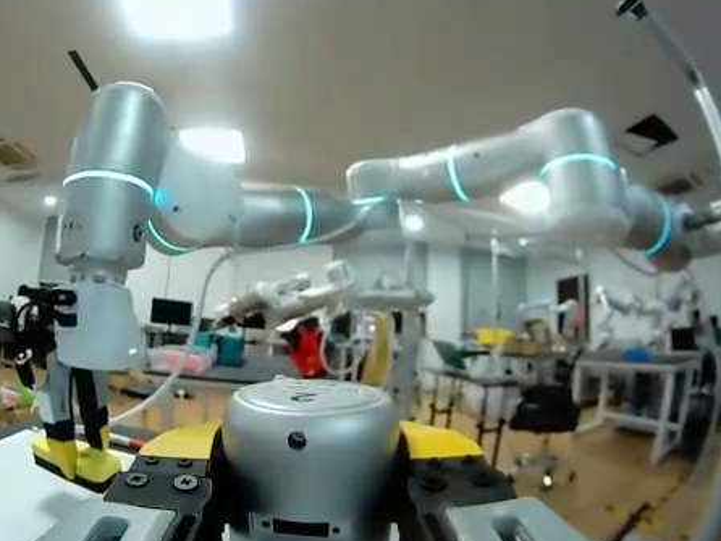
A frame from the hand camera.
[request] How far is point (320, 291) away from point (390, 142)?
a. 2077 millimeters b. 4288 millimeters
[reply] a.
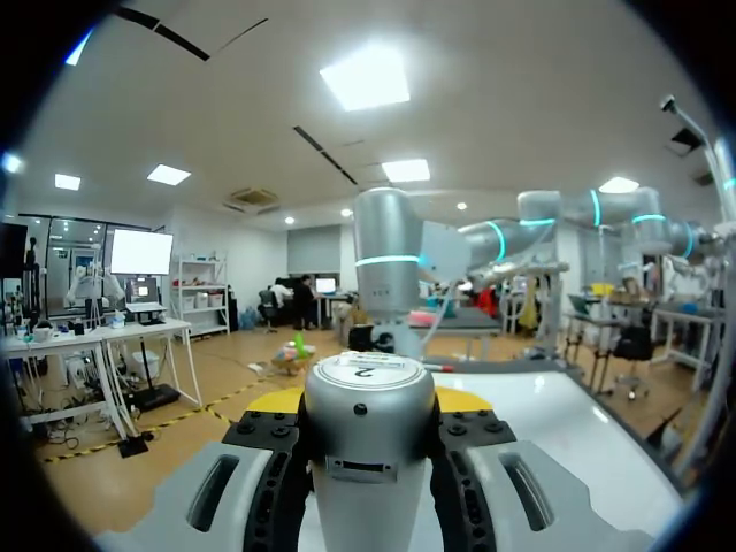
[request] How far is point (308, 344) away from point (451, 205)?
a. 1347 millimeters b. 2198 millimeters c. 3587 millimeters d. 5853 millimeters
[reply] c.
